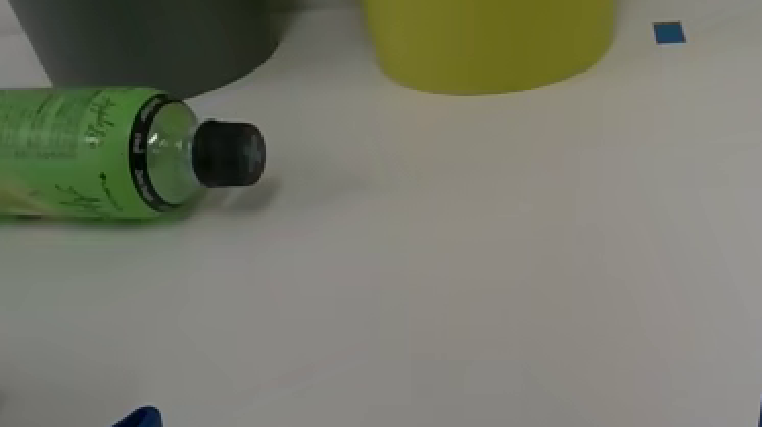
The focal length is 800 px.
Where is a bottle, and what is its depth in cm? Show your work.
Pixel: (82, 154)
Endpoints: (120, 88), (120, 219)
Size in the image = 219 - 88 = 131 px
Physical size ≈ 6.2 cm
Distance = focal length * physical size / size in the image = 800 * 6.2 / 131 = 37.9 cm
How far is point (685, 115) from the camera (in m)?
0.431
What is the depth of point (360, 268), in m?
0.343
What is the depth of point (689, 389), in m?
0.266
